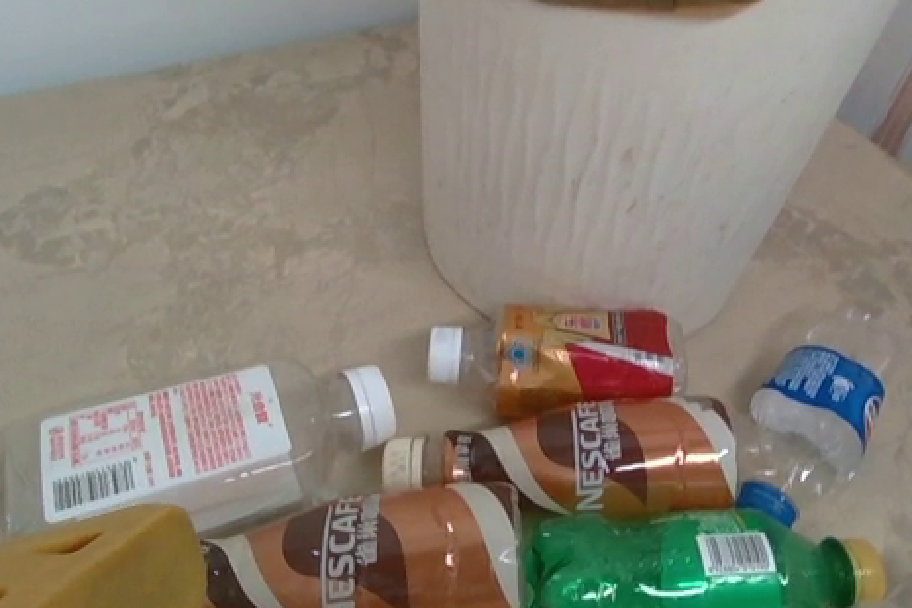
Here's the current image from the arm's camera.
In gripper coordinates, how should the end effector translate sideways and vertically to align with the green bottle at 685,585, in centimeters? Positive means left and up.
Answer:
-4.6, -18.2
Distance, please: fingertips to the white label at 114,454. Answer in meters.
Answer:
0.293
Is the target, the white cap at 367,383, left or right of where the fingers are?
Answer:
left
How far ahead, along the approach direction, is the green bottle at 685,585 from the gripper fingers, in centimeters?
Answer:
14.7
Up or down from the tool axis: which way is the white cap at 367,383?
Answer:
down
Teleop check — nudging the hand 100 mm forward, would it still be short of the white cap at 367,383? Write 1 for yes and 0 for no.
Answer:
1
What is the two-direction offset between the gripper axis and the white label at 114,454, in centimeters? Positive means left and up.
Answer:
18.9, -14.0
